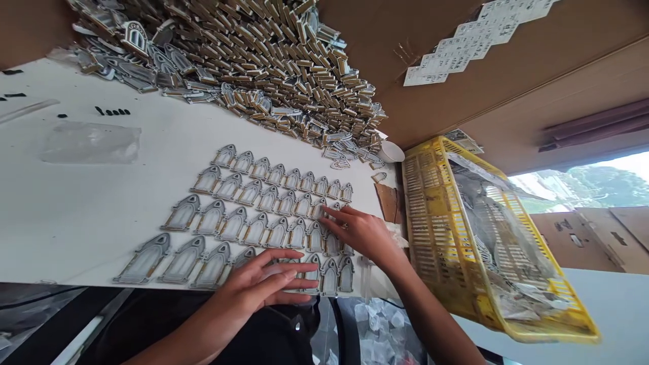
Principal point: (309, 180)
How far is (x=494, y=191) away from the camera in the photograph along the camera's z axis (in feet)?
2.033

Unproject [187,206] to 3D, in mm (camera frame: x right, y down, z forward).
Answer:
(-198, 55, 258)

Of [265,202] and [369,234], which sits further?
[265,202]

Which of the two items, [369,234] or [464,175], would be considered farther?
[464,175]

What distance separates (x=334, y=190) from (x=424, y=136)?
0.415 metres

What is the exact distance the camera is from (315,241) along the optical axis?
324 millimetres

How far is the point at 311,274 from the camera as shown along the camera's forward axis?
0.290 metres

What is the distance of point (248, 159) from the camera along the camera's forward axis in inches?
13.81

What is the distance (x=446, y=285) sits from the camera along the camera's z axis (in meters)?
0.326

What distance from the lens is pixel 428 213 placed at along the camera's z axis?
0.421 meters

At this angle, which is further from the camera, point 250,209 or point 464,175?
point 464,175

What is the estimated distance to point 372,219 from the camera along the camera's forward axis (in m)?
0.297

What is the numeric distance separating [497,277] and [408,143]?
0.521m

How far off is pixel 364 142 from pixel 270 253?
479 mm

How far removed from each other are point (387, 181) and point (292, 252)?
0.447 metres

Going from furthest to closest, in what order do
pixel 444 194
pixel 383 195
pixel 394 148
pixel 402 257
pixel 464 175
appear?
pixel 464 175 → pixel 394 148 → pixel 383 195 → pixel 444 194 → pixel 402 257

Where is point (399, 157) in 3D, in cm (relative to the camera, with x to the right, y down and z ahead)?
(32.0, -11.0, 57.0)

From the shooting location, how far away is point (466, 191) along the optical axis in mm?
692

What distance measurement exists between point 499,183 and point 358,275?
63.6 centimetres

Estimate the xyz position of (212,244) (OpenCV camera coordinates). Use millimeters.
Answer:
(-151, 132, 248)

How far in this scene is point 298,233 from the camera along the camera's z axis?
1.044ft

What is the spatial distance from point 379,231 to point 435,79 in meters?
0.474

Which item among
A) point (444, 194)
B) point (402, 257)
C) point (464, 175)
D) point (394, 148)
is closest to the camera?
point (402, 257)
